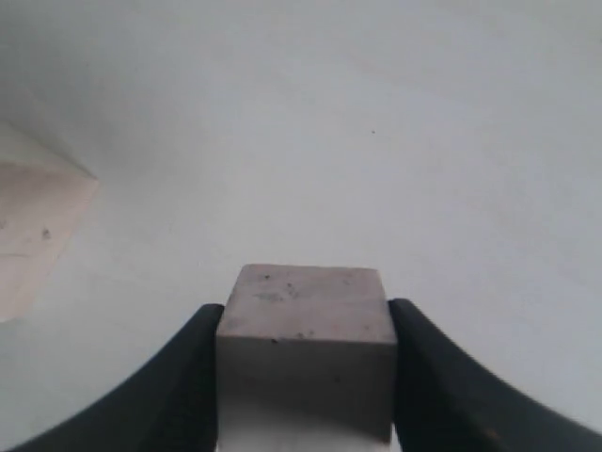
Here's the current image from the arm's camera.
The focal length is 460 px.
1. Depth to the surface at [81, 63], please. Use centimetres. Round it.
Depth: 24 cm.
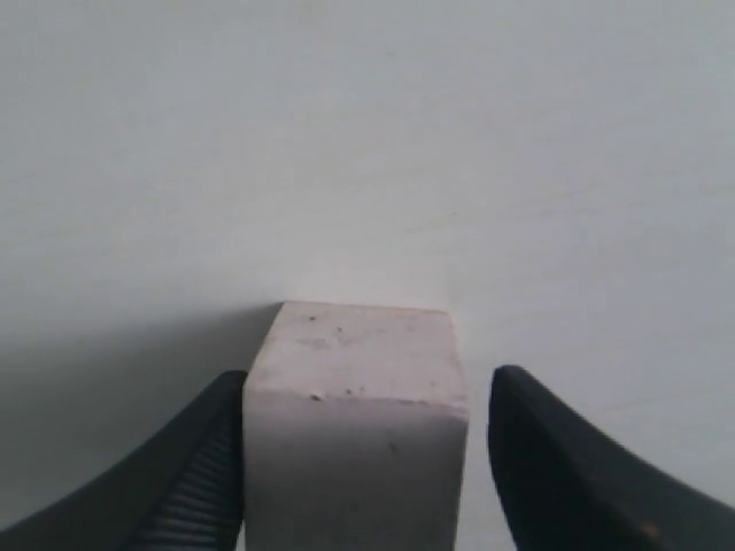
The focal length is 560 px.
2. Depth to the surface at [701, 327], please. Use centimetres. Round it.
Depth: 13 cm.
